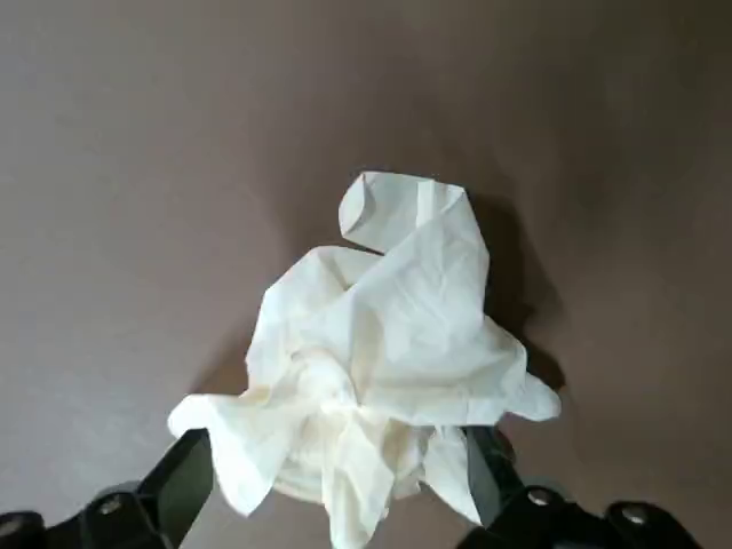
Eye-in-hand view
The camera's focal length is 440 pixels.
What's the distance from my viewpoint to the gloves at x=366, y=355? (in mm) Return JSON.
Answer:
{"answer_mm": 151}
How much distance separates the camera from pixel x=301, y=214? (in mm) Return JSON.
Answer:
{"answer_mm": 178}
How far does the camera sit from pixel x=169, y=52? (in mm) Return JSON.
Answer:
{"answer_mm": 162}
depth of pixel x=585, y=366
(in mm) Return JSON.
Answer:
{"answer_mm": 199}
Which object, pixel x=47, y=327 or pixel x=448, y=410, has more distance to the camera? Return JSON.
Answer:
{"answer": "pixel x=47, y=327"}
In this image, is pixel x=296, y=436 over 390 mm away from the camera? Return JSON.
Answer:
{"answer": false}
